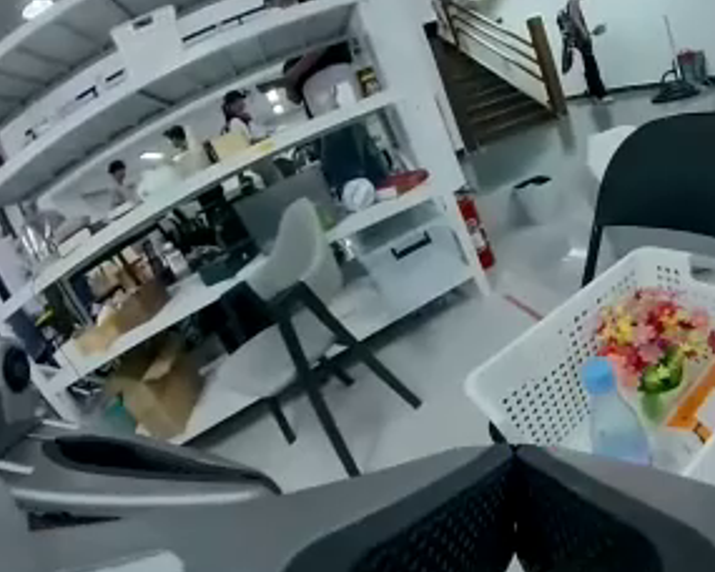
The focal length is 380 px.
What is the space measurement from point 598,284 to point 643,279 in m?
0.10

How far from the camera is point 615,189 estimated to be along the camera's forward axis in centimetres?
52.4

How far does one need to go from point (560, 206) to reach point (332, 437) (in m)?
1.96

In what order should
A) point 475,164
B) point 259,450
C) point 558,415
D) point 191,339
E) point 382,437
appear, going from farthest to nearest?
point 475,164
point 191,339
point 259,450
point 382,437
point 558,415

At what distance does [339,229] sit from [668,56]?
4.35 m

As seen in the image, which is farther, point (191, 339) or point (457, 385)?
point (191, 339)

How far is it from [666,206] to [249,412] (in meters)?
1.98

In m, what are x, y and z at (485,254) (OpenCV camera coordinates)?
(0.680, -0.168, 1.988)

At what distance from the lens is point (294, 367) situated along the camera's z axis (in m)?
1.14

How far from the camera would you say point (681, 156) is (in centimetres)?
39.1

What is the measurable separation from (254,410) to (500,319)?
128.5 cm

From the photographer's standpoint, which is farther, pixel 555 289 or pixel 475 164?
pixel 475 164

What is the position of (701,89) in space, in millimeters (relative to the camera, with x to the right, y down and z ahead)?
(3311, -2086, 2459)

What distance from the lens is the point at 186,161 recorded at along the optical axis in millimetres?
1507

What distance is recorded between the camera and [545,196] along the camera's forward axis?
2.07 meters

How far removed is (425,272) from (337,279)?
1.847 feet

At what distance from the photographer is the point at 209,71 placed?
1.64 metres

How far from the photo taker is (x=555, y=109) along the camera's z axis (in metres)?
3.86

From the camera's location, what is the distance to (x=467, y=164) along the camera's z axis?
400.9 centimetres

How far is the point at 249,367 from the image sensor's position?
50.01 inches

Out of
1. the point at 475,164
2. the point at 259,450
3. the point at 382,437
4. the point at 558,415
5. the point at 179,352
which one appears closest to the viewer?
the point at 558,415

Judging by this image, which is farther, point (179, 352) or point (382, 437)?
point (179, 352)

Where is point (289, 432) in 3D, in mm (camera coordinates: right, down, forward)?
(-293, 581, 1579)
